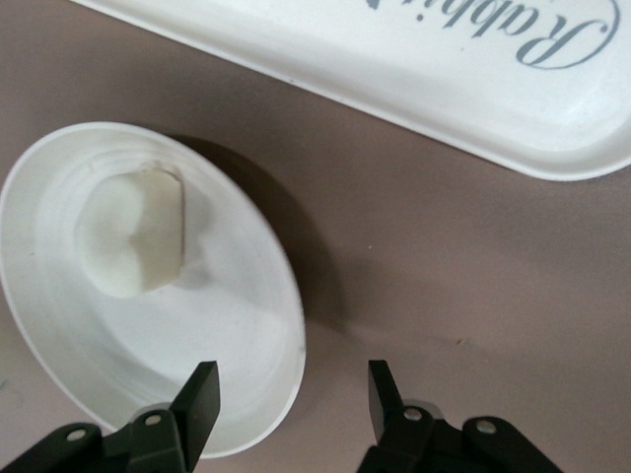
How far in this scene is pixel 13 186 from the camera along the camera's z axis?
209 millimetres

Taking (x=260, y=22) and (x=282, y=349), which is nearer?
(x=260, y=22)

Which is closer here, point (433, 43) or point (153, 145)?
point (433, 43)

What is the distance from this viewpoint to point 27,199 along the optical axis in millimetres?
217

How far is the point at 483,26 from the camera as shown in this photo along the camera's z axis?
0.141 meters

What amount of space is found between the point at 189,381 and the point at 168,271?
0.085 meters

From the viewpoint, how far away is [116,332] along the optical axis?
0.250 meters

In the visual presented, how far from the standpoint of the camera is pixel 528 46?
13.9 cm

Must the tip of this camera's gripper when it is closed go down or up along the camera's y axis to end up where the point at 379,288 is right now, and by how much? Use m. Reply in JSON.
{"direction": "up", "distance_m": 0.035}

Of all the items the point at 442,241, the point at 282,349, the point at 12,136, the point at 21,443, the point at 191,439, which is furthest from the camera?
the point at 21,443

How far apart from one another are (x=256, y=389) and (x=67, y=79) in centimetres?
20.3

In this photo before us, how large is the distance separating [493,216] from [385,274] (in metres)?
0.055

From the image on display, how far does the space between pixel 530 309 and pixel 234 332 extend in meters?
0.154

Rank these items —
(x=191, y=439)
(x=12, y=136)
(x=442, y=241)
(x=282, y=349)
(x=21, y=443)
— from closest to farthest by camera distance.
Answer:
(x=191, y=439)
(x=442, y=241)
(x=282, y=349)
(x=12, y=136)
(x=21, y=443)

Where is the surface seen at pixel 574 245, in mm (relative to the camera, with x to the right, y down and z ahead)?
(106, 3, 156)

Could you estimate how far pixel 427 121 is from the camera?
0.154m

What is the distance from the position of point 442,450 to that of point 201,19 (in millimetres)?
192

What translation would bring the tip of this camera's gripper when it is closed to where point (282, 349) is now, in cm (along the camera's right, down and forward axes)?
(-0.8, 0.0, 4.1)

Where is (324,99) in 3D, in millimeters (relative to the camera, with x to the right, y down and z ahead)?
(3, -62, 169)

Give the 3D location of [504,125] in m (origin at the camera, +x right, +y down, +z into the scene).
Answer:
(0.073, -0.044, 0.148)

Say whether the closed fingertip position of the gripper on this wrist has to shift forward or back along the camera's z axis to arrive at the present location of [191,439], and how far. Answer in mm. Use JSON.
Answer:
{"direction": "back", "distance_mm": 42}

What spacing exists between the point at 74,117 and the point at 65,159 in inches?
1.13

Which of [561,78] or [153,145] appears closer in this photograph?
[561,78]

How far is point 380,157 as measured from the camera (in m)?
0.170

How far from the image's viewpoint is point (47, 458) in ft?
0.311

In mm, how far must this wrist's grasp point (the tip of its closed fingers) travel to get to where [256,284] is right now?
58

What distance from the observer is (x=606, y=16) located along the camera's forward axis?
0.130 m
